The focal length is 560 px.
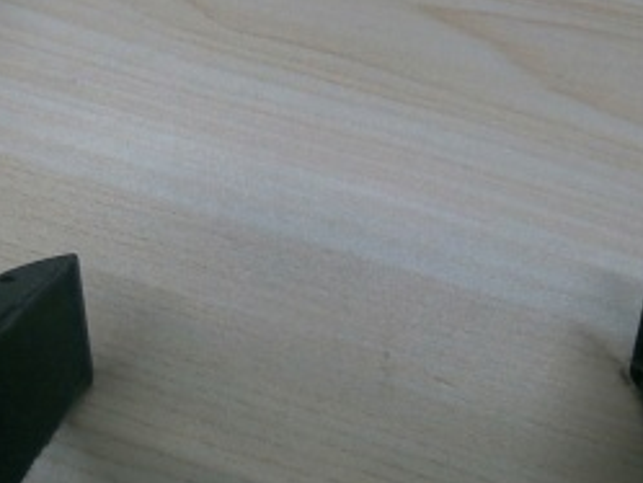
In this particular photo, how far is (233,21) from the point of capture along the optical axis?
0.136 meters

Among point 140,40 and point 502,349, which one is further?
point 140,40

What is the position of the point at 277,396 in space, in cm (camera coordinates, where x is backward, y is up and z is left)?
(-9.7, -2.7, 0.8)

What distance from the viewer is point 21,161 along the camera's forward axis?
0.384 ft

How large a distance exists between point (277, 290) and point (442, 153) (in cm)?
4.6

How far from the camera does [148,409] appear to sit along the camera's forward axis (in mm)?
95

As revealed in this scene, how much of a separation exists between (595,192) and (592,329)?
3.0cm

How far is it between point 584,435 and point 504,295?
0.088ft

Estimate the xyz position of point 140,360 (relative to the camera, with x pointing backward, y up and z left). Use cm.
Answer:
(-9.9, -2.1, 3.2)

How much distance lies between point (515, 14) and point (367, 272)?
0.080 meters

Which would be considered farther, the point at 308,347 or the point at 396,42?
the point at 396,42

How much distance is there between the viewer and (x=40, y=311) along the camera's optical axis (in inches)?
2.65

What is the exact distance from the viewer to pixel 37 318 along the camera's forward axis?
0.067 meters

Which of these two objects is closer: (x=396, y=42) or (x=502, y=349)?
(x=502, y=349)

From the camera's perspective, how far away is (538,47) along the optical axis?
0.439 ft

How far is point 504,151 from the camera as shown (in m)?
0.120

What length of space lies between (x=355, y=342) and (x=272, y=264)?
0.022 metres

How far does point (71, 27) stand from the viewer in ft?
0.442

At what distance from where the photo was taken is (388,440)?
0.308ft

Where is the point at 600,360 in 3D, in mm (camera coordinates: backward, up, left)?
(-101, -21, -49)

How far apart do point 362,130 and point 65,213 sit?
0.064 metres
